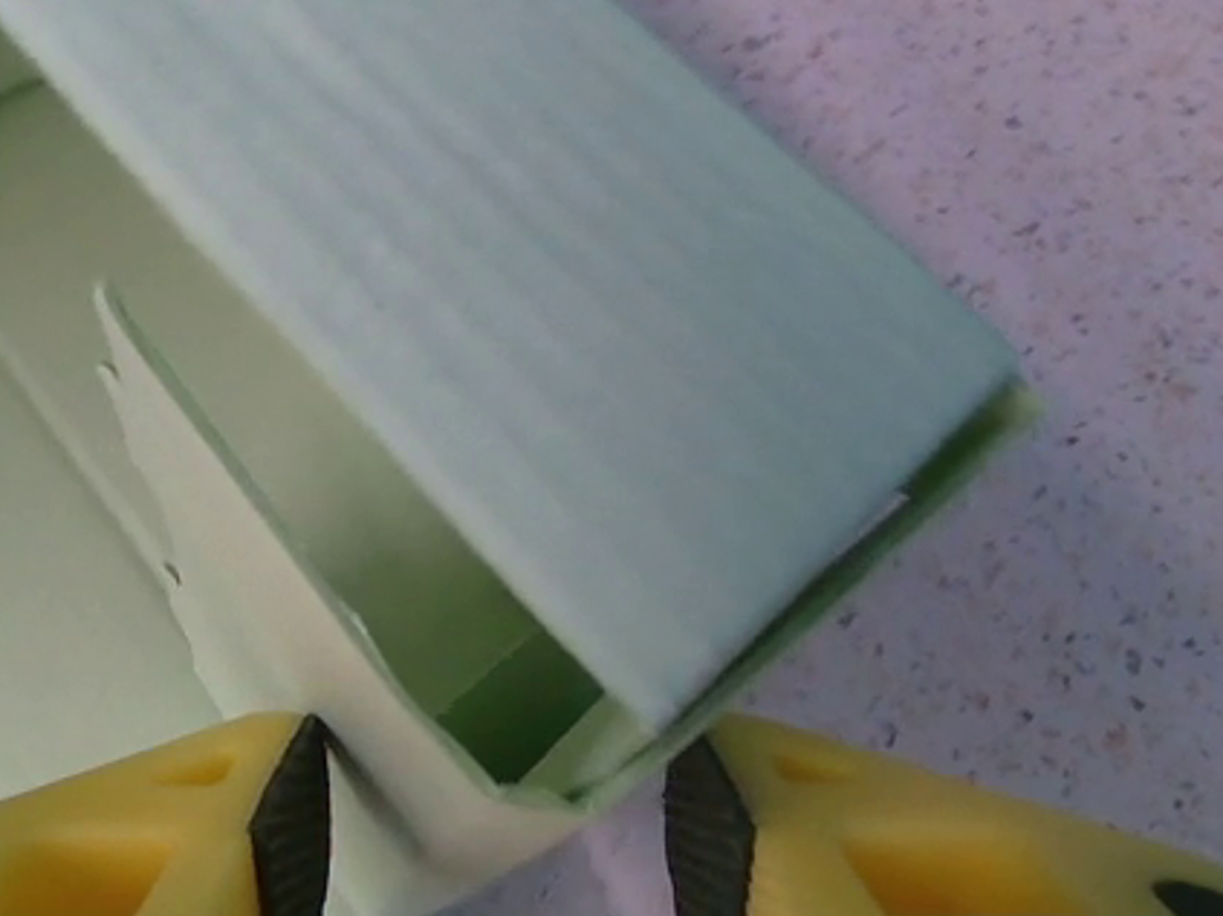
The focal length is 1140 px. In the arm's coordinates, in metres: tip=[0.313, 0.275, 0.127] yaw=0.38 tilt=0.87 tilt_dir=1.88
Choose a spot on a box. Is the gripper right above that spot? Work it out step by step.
Box: pixel (377, 304)
Spot straight below the gripper: (498, 767)
Offset right in the picture ≈ -0.011 m
Offset up in the picture ≈ 0.024 m
Picture right, in the arm's axes = (cos(yaw), sin(yaw)) = (cos(0.38), sin(0.38)) = (0.929, 0.371)
Picture up, in the arm's axes = (-sin(yaw), cos(yaw)) = (-0.371, 0.929)
Move = offset right * picture right + offset up * picture up = -0.011 * (0.929, 0.371) + 0.024 * (-0.371, 0.929) = (-0.019, 0.018) m
New position = tip + move = (0.313, 0.275) + (-0.019, 0.018) = (0.294, 0.293) m
Length of the move = sqrt((-0.019)^2 + 0.018^2) = 0.026 m
Lined up (within 0.02 m)? 0.026 >= 0.02, so no
